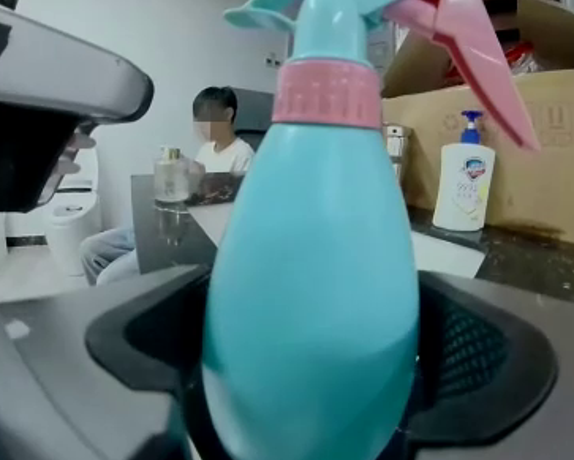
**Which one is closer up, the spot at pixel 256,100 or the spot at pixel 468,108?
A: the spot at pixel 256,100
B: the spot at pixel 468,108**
B

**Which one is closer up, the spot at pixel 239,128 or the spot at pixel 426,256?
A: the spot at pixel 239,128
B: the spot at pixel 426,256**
B

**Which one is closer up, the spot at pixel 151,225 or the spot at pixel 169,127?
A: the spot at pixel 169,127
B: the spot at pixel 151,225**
B

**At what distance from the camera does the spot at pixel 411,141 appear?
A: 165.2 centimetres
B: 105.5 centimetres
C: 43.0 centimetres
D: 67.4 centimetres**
C

